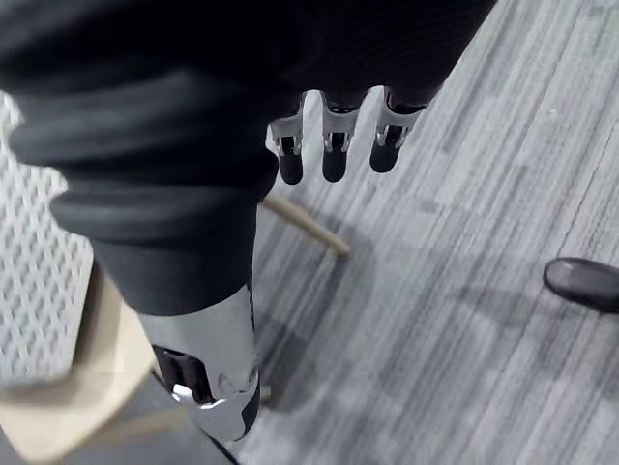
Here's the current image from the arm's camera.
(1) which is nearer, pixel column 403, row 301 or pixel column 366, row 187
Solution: Pixel column 403, row 301
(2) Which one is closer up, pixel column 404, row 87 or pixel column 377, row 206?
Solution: Pixel column 404, row 87
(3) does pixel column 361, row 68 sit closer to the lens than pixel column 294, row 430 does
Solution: Yes
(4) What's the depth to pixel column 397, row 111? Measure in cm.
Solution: 10.9 centimetres
